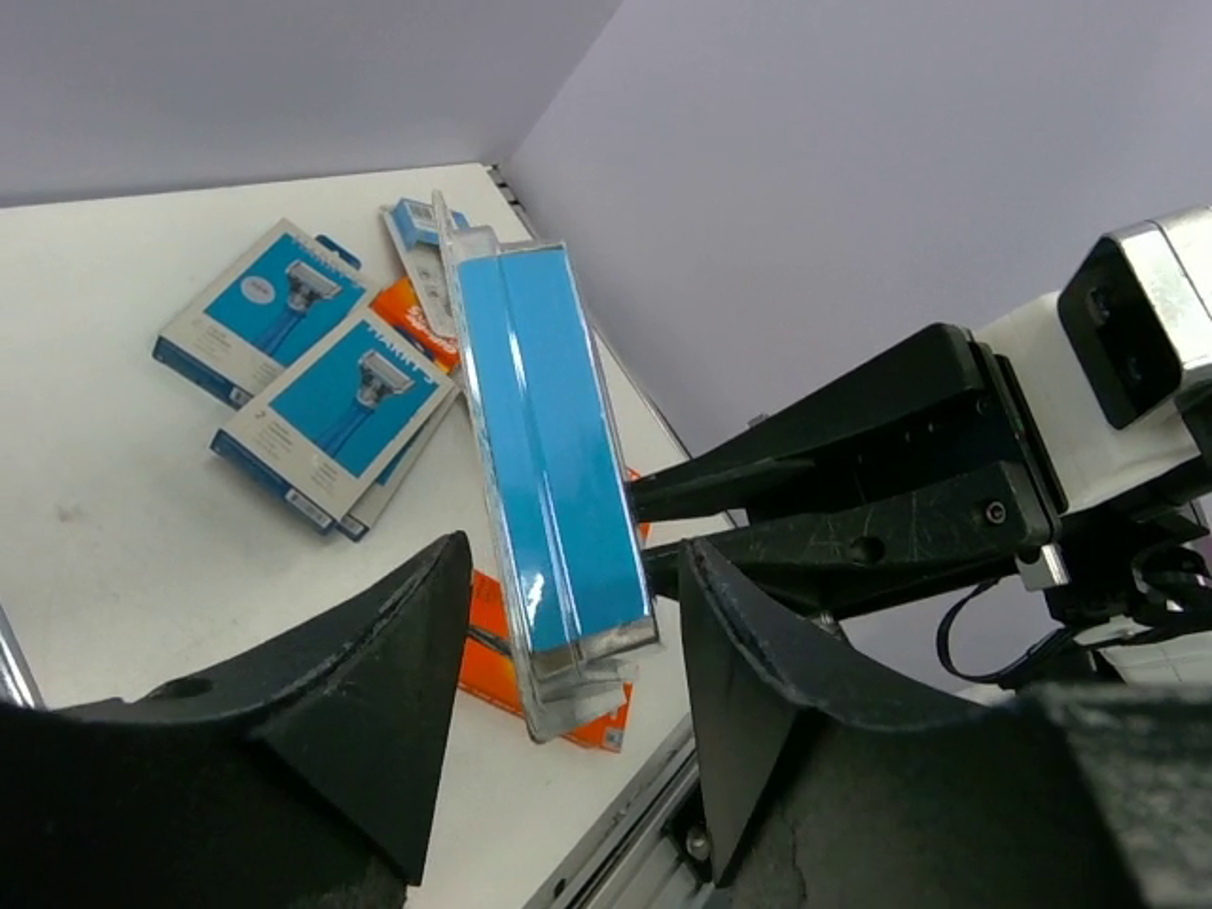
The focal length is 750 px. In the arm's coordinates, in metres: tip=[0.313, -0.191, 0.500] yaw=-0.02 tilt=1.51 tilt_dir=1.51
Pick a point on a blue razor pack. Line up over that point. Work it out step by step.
Blue razor pack: pixel (578, 605)
Spot straight below the gripper: (154, 837)
Offset right in the picture ≈ -0.005 m, after correcting for the viewing angle (in raw pixels, the point is right of the landing spot)
Offset up in the picture ≈ -0.016 m, after correcting for the viewing angle (in raw pixels, the point is above the landing spot)
Picture right, in the arm's axes = (cos(yaw), sin(yaw)) = (cos(-0.02), sin(-0.02)) = (1.000, -0.020)
Picture up, in the arm's axes = (-sin(yaw), cos(yaw)) = (0.020, 1.000)
Move = offset right * picture right + offset up * picture up = -0.005 * (1.000, -0.020) + (-0.016) * (0.020, 1.000) = (-0.005, -0.016) m
Goal = tip + move = (0.313, -0.191) + (-0.005, -0.016) = (0.308, -0.207) m
Length of the move = sqrt((-0.005)^2 + (-0.016)^2) = 0.017 m
Lined up already (within 0.02 m)? 0.017 < 0.02, so yes
